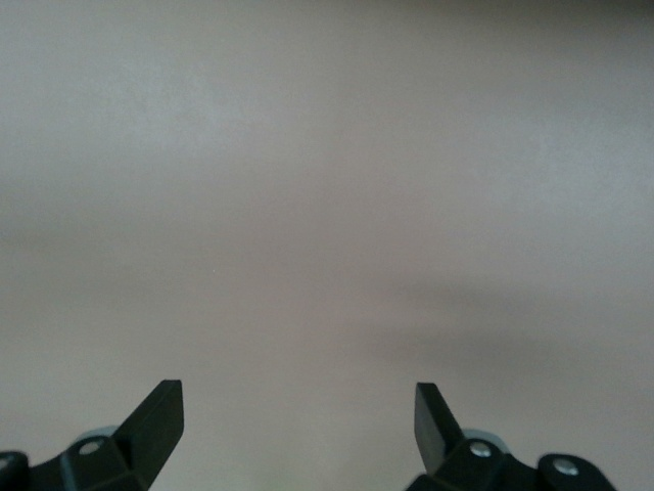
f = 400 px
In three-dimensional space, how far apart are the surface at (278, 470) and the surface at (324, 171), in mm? 481 millimeters
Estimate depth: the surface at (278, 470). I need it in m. 0.638 meters
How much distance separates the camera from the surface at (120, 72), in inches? 21.3 inches
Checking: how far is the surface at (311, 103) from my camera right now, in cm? 54.3 centimeters
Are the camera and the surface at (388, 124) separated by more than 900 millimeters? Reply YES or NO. NO
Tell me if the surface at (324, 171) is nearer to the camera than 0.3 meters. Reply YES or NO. NO
